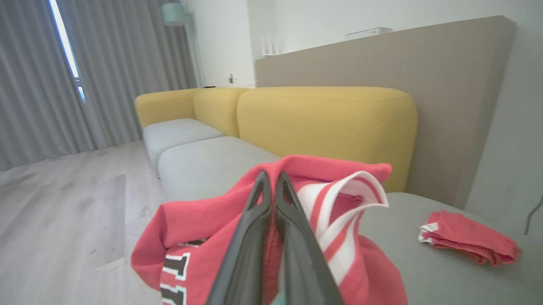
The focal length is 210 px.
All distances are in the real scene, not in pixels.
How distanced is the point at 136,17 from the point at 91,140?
180.4 centimetres

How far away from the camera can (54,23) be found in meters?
2.28

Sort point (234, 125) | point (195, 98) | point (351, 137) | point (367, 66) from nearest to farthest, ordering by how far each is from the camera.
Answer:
point (351, 137) < point (367, 66) < point (234, 125) < point (195, 98)

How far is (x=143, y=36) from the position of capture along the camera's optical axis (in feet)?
9.24

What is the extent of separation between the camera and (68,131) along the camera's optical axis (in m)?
2.63

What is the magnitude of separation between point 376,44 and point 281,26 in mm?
1129

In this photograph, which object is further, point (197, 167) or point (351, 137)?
point (197, 167)

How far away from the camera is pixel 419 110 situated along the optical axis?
2.704ft

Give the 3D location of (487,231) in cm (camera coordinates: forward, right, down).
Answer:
(43.2, 47.5, 15.5)

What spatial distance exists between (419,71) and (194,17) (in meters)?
2.91

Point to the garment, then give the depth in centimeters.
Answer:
(212,220), 11.7 centimeters

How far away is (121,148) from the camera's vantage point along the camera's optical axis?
276.3 centimetres

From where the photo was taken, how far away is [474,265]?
0.39 m

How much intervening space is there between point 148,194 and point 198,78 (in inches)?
89.08

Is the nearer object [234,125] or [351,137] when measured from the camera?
[351,137]

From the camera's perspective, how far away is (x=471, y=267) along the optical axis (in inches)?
15.27

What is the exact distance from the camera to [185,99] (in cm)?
247.8

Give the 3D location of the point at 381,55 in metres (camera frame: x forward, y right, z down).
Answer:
(0.902, 0.483, -0.472)
